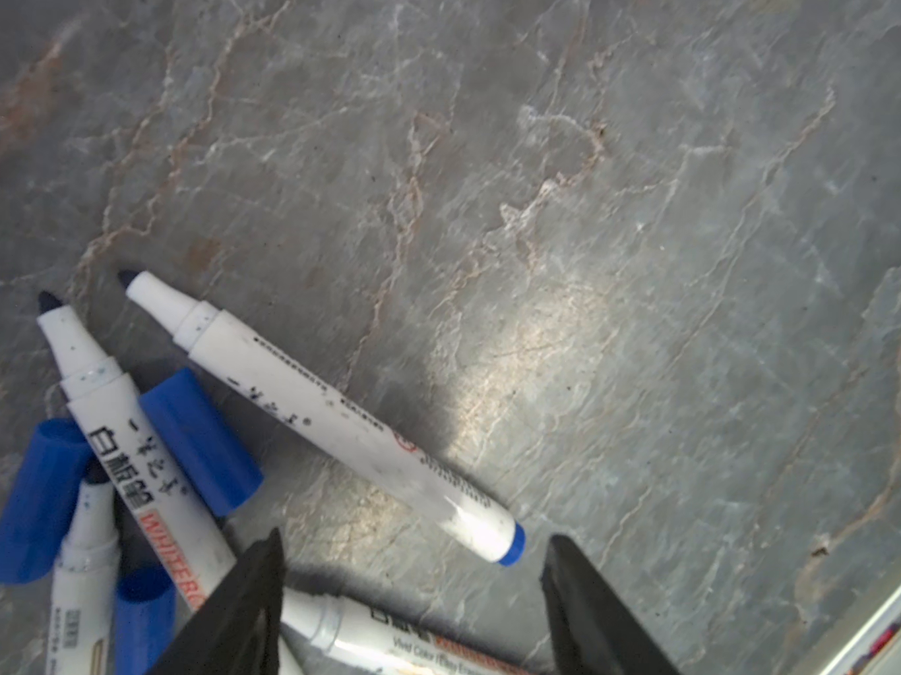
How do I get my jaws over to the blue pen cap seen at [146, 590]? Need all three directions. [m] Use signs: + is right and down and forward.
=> (-0.065, +0.023, +0.012)
